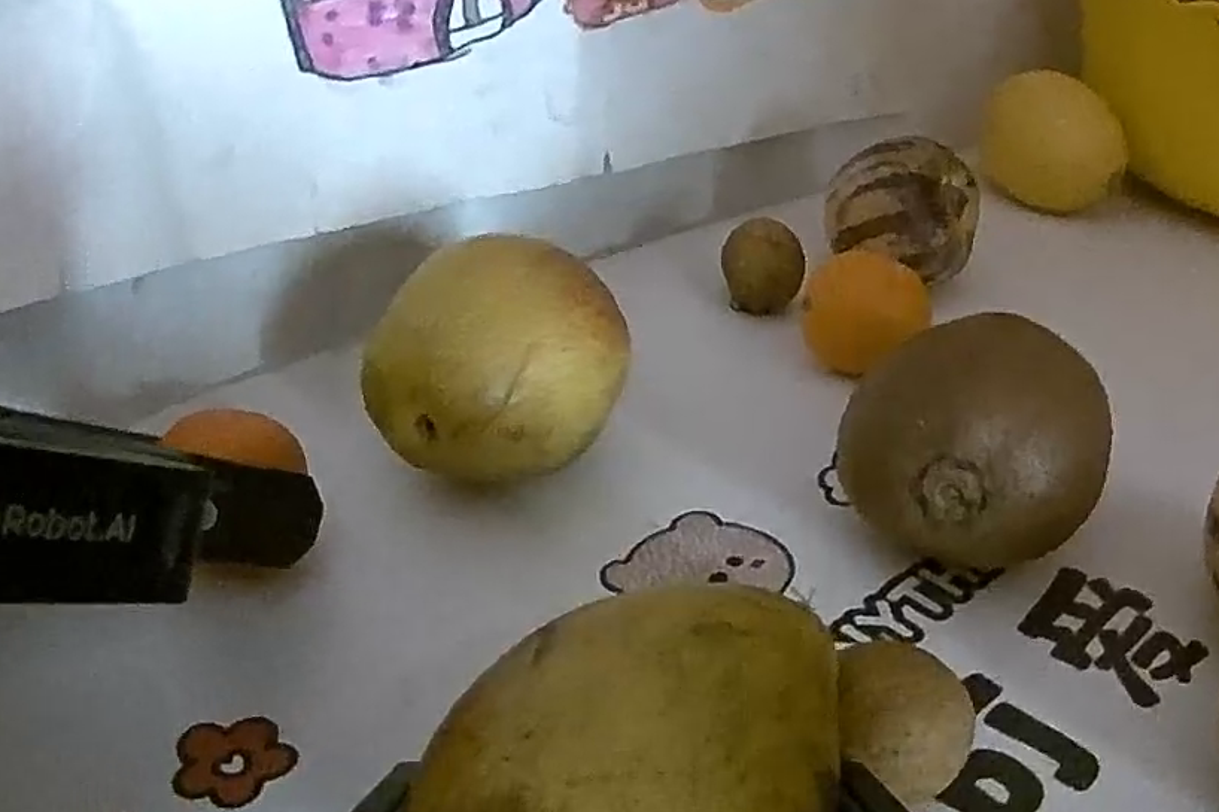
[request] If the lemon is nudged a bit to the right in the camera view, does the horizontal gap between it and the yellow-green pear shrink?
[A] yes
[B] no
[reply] B
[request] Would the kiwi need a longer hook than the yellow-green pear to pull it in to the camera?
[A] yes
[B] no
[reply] A
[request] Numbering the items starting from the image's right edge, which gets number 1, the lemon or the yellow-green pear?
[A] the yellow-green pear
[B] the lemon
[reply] B
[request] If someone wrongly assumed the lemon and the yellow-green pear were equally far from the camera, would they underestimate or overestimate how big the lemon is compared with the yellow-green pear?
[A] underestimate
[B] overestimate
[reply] A
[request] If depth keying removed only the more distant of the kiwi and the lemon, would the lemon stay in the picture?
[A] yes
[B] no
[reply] B
